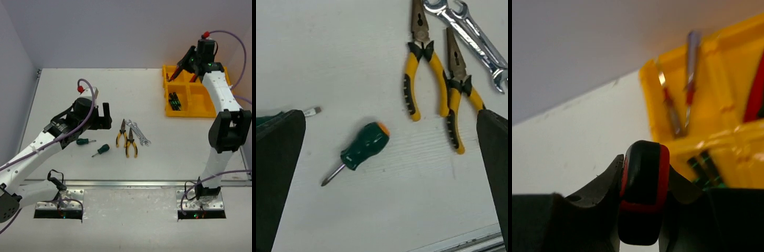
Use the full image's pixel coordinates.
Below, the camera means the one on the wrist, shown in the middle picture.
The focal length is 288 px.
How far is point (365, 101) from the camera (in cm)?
34.5
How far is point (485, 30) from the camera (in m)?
0.383
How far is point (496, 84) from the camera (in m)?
0.377
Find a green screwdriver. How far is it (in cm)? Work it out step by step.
Position in the image: (361, 146)
Endpoints: (325, 185), (384, 125)
Size in pixels = √((384 - 325)² + (185 - 125)²) = 84 px
Physical size ≈ 9.9 cm
Distance = focal length × physical size / size in pixels = 288 × 9.9 / 84 = 33.9 cm
